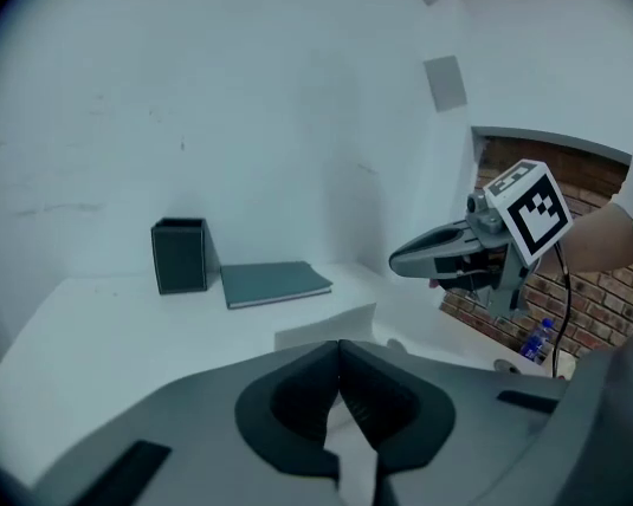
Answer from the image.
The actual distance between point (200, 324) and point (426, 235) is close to 13.8 inches.
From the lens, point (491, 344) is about 9.9 inches away.
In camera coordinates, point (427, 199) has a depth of 27.3 inches.
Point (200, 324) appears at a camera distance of 9.6 inches.
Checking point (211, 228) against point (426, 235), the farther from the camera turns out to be point (211, 228).
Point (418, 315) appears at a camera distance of 14.0 inches.
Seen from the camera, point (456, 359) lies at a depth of 8.8 inches.
